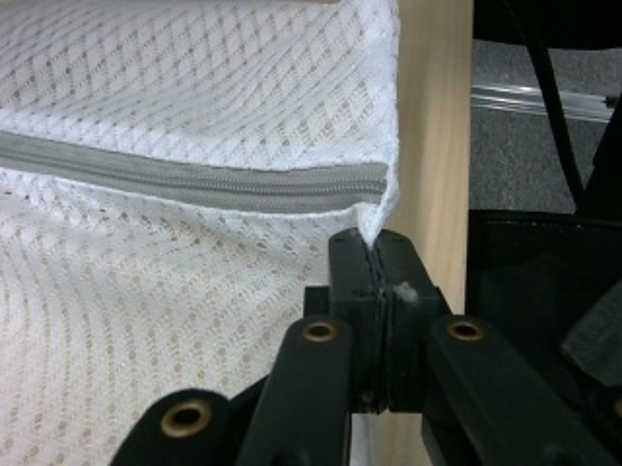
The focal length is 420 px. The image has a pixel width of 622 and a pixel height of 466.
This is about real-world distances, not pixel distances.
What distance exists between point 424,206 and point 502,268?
0.086 m

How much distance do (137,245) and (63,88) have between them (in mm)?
91

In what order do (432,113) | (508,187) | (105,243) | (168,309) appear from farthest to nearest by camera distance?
(508,187) → (432,113) → (105,243) → (168,309)

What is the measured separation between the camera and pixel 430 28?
19.9 centimetres

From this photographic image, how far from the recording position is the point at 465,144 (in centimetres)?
16.1

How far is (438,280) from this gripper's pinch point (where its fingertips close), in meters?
0.032

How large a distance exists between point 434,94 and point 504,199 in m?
0.783

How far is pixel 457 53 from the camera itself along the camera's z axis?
0.189 metres

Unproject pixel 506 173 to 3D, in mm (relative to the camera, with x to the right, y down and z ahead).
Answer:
(429, -130, 904)

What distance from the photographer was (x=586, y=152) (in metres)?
0.860

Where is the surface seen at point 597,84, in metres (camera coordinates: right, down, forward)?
(0.679, -0.353, 0.959)

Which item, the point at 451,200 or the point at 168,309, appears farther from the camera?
the point at 451,200

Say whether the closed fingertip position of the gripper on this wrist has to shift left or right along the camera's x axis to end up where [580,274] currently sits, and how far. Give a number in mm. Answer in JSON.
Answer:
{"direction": "right", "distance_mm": 111}

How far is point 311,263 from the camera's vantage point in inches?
4.92

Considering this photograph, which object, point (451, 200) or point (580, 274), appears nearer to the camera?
point (451, 200)

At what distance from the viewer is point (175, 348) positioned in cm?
11.6

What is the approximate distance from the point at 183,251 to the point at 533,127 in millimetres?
1039

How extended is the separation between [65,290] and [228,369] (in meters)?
0.066

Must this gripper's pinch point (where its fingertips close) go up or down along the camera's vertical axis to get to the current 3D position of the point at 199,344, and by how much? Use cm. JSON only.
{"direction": "down", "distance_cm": 2.3}

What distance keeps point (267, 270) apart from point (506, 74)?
1122 millimetres

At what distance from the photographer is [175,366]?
112 mm

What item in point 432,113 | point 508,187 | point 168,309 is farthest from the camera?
point 508,187

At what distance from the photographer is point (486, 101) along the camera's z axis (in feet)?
3.275

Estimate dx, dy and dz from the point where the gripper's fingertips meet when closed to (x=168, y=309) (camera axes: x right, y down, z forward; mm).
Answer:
(-57, 15, 12)

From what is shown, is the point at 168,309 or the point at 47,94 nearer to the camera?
the point at 168,309

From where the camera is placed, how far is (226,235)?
13.9cm

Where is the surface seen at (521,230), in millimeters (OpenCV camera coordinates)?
(143, -2, 278)
